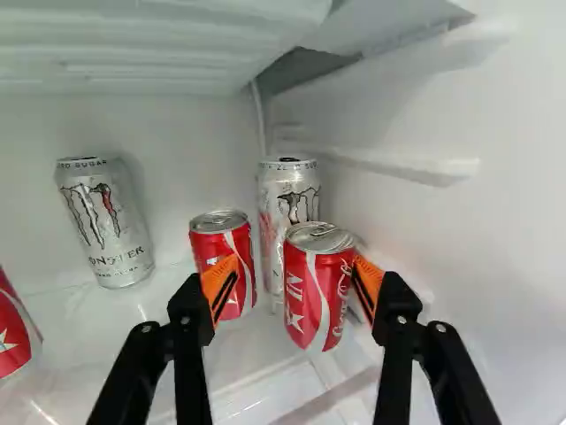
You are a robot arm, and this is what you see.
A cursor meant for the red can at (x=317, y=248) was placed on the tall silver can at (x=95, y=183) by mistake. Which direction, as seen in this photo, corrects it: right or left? Right.
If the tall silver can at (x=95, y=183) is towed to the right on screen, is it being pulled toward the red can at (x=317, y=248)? Yes.
